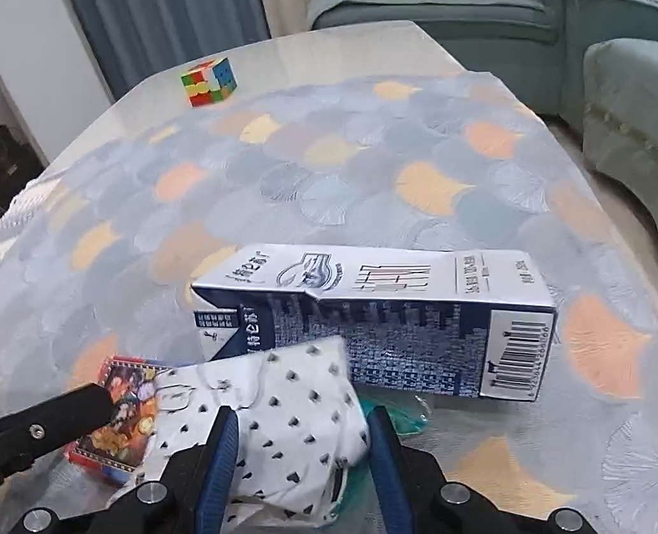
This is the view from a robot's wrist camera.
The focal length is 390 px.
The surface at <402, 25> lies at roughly 30 inches from the camera.
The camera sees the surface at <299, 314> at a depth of 5 inches.
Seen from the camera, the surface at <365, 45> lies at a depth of 24 inches.
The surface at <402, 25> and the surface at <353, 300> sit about 33 inches from each other.
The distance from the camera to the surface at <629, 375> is 5 inches.
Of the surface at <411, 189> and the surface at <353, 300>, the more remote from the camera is the surface at <411, 189>.
